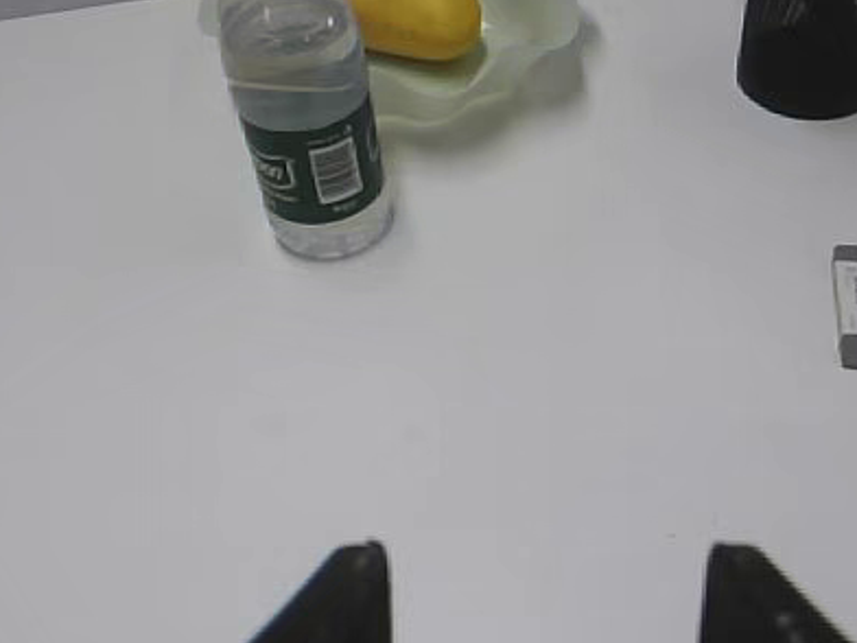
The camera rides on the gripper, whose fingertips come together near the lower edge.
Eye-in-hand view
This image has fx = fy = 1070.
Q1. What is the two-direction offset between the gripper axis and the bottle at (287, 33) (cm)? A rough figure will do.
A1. 9 to the left, 3 up

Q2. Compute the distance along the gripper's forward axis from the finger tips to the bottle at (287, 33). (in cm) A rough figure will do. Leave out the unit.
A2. 33

